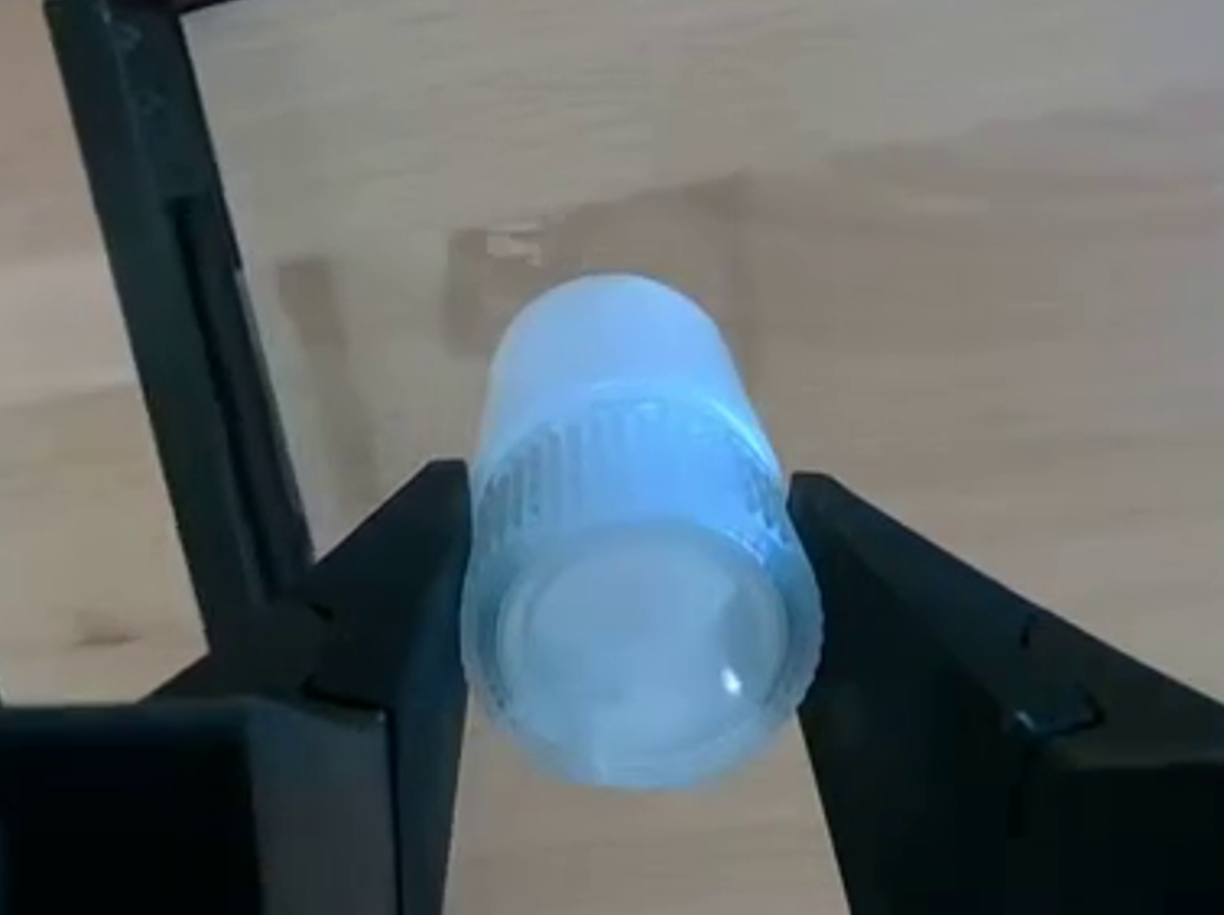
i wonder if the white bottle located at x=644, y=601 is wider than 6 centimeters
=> no
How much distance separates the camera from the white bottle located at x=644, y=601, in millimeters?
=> It's about 84 millimeters away.
